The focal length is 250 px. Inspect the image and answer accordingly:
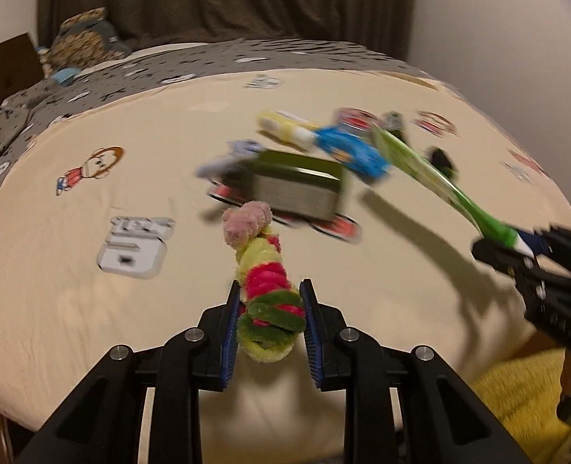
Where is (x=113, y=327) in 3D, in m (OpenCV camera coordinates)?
(-0.122, 0.071, 0.141)

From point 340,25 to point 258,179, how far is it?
1729 millimetres

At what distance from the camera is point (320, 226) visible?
21.1cm

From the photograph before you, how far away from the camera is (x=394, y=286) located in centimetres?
17.5

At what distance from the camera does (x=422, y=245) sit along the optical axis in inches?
7.91

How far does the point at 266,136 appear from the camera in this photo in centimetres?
30.4

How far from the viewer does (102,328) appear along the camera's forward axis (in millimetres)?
139

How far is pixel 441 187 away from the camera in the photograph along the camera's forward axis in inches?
6.20

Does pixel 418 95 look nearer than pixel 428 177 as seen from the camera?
No

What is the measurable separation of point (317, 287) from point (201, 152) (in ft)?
0.690

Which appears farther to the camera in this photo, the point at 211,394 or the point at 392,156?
the point at 392,156

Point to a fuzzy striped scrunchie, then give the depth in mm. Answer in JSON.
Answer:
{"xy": [262, 283], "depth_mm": 98}

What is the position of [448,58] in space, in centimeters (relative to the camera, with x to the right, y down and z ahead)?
(112.1, -114.8, 111.5)

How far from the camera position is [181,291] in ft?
0.540

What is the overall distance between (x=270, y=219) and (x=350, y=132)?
219 millimetres

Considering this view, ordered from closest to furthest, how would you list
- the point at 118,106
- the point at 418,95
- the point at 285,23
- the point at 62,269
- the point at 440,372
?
1. the point at 440,372
2. the point at 62,269
3. the point at 118,106
4. the point at 418,95
5. the point at 285,23

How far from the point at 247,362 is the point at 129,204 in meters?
0.193

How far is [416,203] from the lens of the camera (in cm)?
23.7
